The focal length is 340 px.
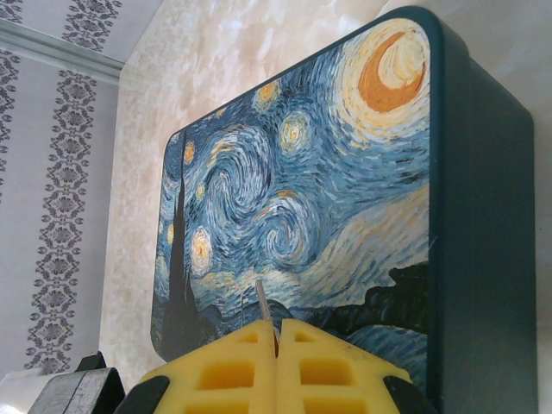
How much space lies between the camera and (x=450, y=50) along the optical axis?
0.262 feet

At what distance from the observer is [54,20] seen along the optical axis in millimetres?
612

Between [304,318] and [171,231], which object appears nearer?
[304,318]

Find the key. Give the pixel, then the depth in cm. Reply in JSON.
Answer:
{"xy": [260, 302], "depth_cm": 11.5}

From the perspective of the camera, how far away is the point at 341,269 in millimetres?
93

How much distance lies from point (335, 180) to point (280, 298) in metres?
0.04

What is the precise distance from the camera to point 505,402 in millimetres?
93

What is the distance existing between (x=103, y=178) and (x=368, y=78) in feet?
2.38

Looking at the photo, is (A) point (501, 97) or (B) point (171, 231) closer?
(A) point (501, 97)

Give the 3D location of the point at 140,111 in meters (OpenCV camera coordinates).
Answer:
(-0.221, -0.161, 0.549)

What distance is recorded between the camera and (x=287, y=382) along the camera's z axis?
0.06m

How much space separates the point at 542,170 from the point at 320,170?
8.3 cm

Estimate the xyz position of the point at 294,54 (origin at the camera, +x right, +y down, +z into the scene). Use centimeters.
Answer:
(1.3, -11.1, 24.0)

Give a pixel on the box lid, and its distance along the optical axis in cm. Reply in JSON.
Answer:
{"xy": [302, 198], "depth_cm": 10.9}

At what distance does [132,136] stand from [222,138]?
48.2 cm

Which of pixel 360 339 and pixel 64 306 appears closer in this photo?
pixel 360 339

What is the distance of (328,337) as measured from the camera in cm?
7.9

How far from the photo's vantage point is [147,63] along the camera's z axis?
0.55m

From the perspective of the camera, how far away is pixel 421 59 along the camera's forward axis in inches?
3.18
